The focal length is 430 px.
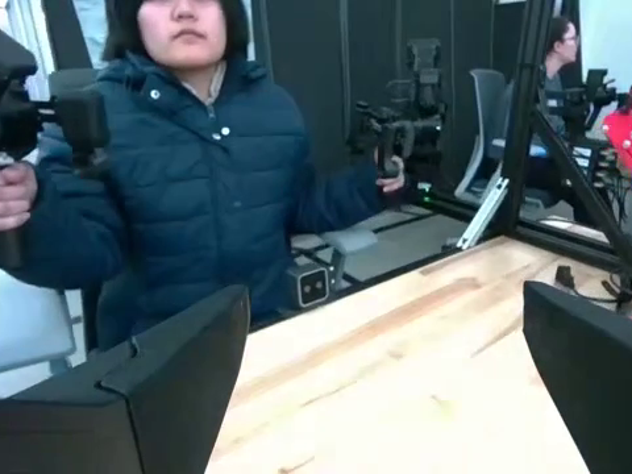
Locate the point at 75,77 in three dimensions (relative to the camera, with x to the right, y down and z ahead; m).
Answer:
(-0.469, -0.314, 0.879)

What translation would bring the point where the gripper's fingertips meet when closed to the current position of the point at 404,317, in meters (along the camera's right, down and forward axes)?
(0.091, 0.083, 0.421)

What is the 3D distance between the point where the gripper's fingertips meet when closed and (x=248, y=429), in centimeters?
32.0

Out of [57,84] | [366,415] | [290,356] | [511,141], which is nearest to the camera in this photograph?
[366,415]

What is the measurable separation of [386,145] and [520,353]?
41.6 centimetres

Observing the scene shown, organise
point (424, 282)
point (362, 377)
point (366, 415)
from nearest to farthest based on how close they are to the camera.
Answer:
point (366, 415), point (362, 377), point (424, 282)

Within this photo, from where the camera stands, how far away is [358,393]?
1.357 feet

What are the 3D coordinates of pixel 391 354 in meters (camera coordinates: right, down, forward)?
(0.083, 0.128, 0.464)

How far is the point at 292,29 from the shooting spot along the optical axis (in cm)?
231.4

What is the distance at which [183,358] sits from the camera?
7.6 cm

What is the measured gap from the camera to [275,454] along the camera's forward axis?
353 millimetres

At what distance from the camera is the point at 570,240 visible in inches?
27.74

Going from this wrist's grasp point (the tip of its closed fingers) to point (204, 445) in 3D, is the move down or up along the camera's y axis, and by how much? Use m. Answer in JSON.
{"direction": "down", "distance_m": 0.023}

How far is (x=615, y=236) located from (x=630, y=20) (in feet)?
8.376

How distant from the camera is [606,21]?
2400mm

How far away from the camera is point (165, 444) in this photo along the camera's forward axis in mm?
71

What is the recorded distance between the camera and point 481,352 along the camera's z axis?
0.463 meters

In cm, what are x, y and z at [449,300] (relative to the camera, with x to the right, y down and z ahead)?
(18.0, 8.6, 56.6)

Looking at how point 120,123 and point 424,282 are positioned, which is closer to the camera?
point 424,282

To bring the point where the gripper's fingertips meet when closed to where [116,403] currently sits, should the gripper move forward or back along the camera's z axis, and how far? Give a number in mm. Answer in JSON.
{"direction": "back", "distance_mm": 48}

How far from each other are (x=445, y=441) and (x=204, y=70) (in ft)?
2.282

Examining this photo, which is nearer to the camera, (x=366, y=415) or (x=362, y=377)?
(x=366, y=415)

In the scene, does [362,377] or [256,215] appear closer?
[362,377]

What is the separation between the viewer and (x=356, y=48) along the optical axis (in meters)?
2.562

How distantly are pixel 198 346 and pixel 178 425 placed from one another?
0.53 inches

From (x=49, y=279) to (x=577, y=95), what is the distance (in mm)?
1937

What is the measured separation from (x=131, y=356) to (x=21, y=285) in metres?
0.812
